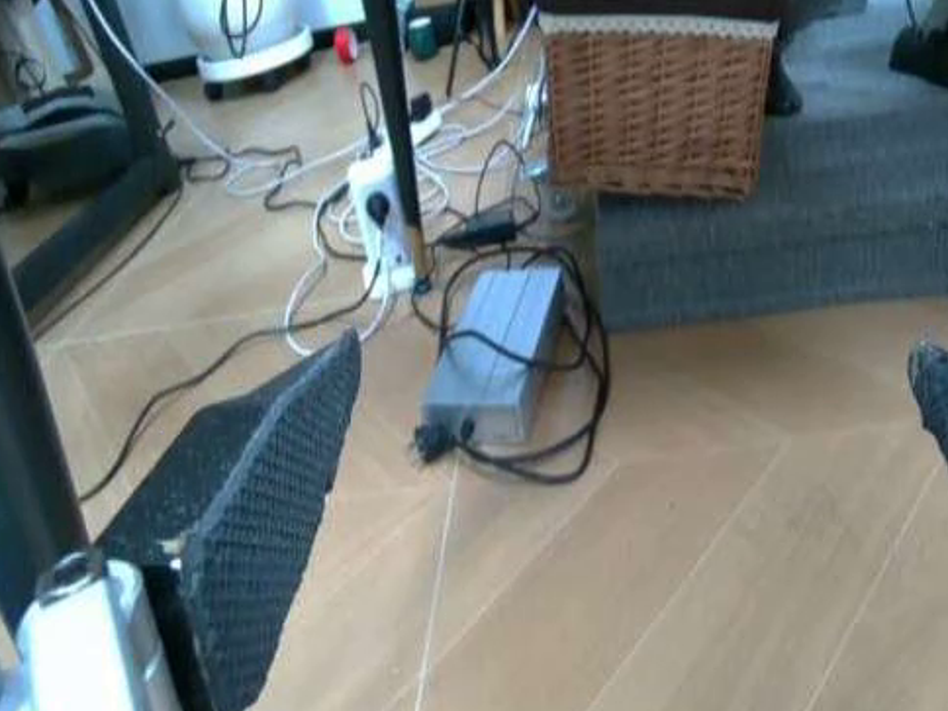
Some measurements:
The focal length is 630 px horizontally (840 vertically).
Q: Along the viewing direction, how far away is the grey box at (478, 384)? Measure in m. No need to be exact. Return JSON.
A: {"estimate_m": 0.82}
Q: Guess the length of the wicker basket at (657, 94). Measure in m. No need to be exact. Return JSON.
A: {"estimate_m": 0.28}
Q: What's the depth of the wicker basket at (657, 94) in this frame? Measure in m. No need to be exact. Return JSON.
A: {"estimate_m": 0.84}
